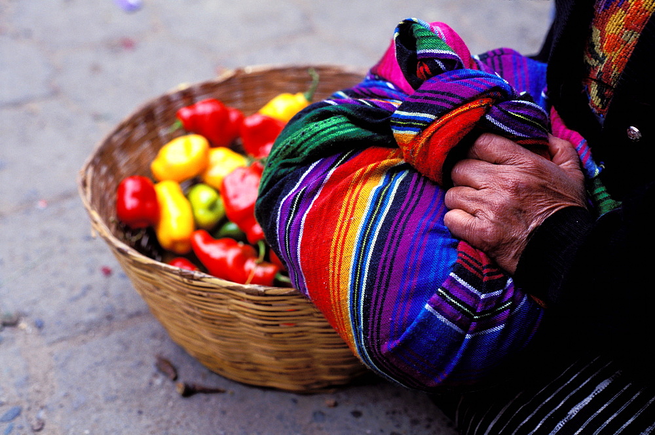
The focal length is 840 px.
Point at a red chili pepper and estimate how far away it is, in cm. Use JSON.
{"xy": [232, 260], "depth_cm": 95.8}
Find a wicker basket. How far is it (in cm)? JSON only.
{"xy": [206, 299], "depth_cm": 82.8}
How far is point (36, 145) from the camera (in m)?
1.286
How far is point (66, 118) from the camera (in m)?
1.358
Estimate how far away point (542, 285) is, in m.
0.707
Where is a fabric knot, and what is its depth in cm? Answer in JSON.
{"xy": [454, 99], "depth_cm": 71.0}
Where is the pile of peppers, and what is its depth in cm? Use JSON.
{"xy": [212, 190], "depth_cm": 105.2}
